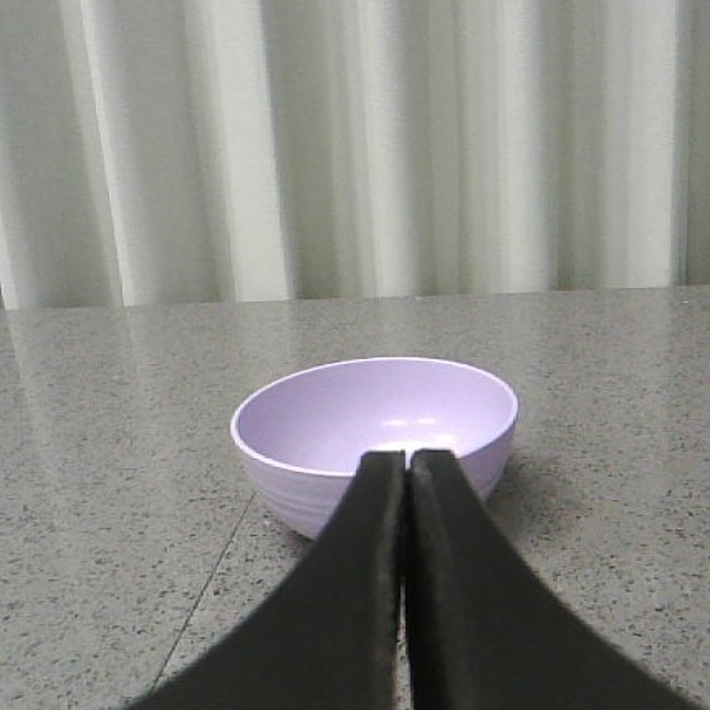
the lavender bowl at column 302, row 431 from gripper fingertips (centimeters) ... 31
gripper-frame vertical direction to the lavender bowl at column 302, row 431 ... down
